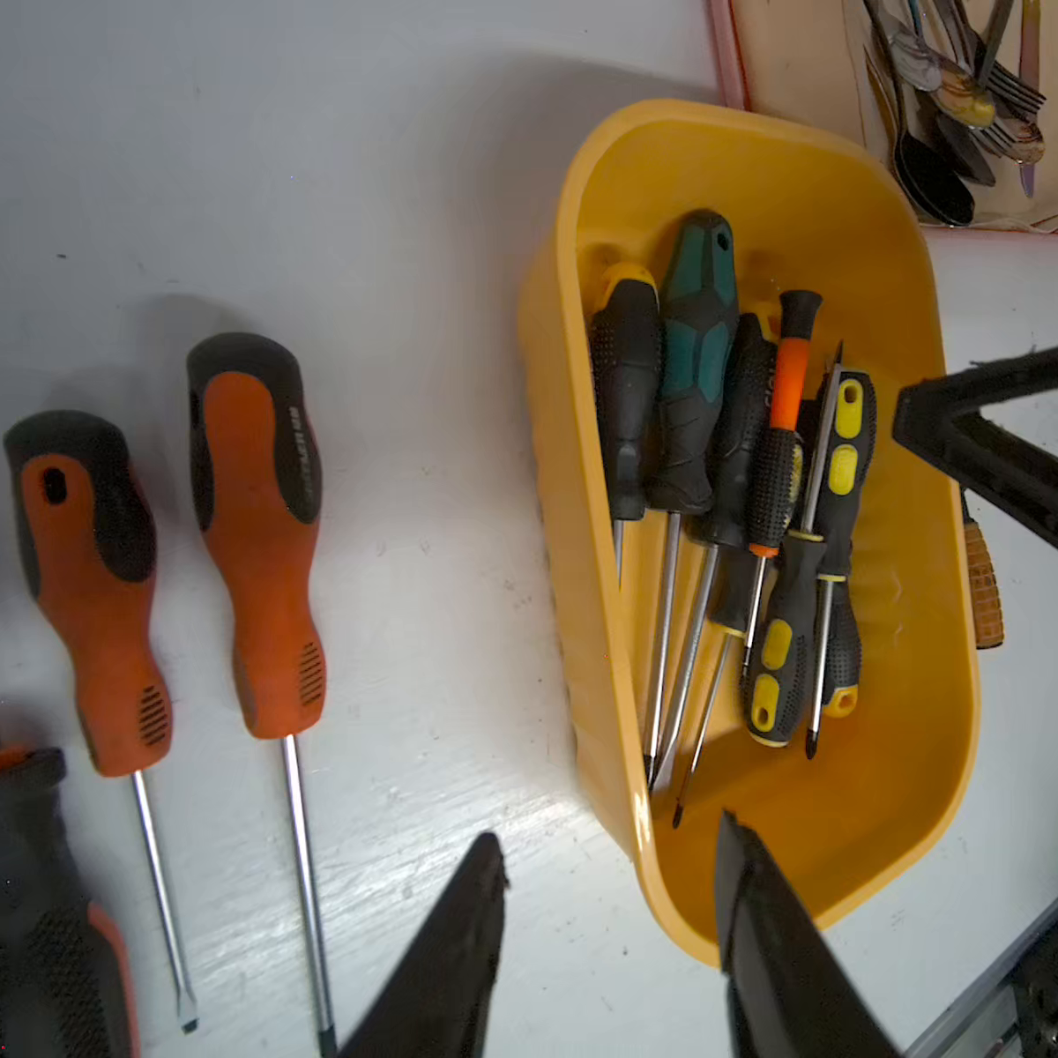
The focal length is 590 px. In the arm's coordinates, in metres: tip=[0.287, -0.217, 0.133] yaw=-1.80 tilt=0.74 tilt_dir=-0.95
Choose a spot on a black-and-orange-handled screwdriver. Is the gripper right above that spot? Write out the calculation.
Black-and-orange-handled screwdriver: at (83, 516)
Spot straight below the gripper: (427, 701)
Offset right in the image ≈ -0.085 m
Offset up in the image ≈ 0.054 m
Image right, in the arm's axes = (cos(yaw), sin(yaw)) = (cos(-1.80), sin(-1.80)) = (-0.227, -0.974)
Image up, in the arm's axes = (-sin(yaw), cos(yaw)) = (0.974, -0.227)
Move = offset right * image right + offset up * image up = -0.085 * (-0.227, -0.974) + 0.054 * (0.974, -0.227) = (0.072, 0.071) m
Target = tip + move = (0.287, -0.217) + (0.072, 0.071) = (0.359, -0.146) m
Length of the move = sqrt(0.072^2 + 0.071^2) = 0.101 m
Lined up (within 0.02 m)? 0.101 >= 0.02, so no
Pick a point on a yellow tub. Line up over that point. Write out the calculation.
Yellow tub: at (847, 813)
Spot straight below the gripper: (427, 701)
Offset right in the image ≈ 0.153 m
Offset up in the image ≈ -0.050 m
Image right, in the arm's axes = (cos(yaw), sin(yaw)) = (cos(-1.80), sin(-1.80)) = (-0.227, -0.974)
Image up, in the arm's axes = (-sin(yaw), cos(yaw)) = (0.974, -0.227)
Move = offset right * image right + offset up * image up = 0.153 * (-0.227, -0.974) + (-0.050) * (0.974, -0.227) = (-0.083, -0.138) m
Target = tip + move = (0.287, -0.217) + (-0.083, -0.138) = (0.204, -0.355) m
Length of the move = sqrt((-0.083)^2 + (-0.138)^2) = 0.161 m
Lined up before the move (within 0.02 m)? 0.161 >= 0.02, so no
